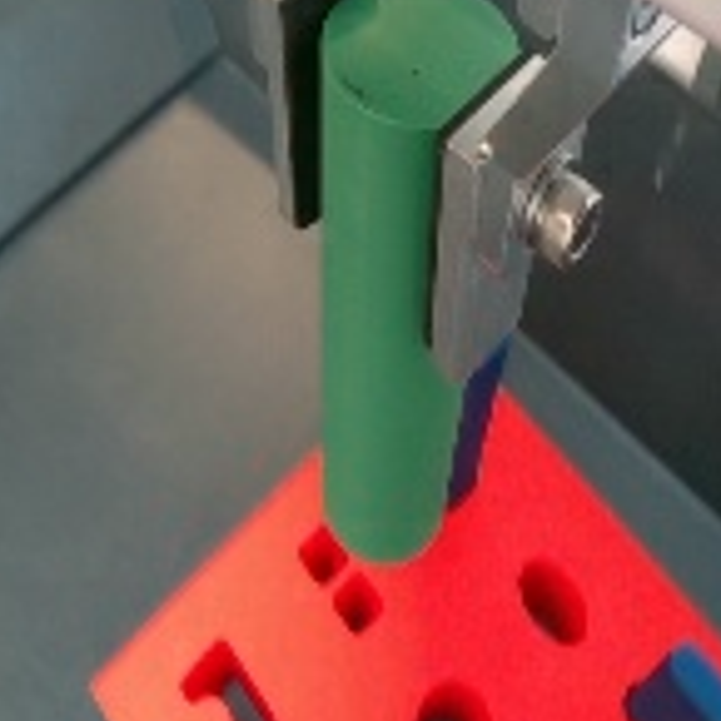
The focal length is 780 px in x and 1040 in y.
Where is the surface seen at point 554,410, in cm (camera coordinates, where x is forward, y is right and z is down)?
(47.0, 11.7, 2.3)

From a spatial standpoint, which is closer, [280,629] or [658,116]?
[280,629]

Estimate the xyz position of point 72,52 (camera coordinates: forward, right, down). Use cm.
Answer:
(53.0, -19.6, -15.7)

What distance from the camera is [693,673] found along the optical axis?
306 mm

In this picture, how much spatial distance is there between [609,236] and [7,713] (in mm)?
370

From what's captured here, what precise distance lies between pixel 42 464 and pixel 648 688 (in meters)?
0.336

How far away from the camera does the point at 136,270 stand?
505 mm

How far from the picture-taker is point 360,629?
394 mm

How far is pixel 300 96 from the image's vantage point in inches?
5.65

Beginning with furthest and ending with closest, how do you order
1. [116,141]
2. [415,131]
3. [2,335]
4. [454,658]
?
[116,141] → [2,335] → [454,658] → [415,131]

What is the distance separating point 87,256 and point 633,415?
13.89 inches

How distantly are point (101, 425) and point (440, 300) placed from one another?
1.197 ft

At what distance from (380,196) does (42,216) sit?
452 millimetres

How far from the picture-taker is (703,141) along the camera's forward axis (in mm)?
378

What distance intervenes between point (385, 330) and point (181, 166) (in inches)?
16.76

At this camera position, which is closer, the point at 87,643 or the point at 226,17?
the point at 87,643

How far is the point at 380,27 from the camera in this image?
0.132 m

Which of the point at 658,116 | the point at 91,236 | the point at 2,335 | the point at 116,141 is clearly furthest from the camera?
the point at 116,141

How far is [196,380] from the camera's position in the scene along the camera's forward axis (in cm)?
47.3

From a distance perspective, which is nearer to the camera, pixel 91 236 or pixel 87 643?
pixel 87 643

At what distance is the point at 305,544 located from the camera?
380 mm

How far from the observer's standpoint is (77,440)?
454 millimetres

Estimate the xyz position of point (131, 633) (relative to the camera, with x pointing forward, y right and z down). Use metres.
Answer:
(0.407, -0.122, 0.109)
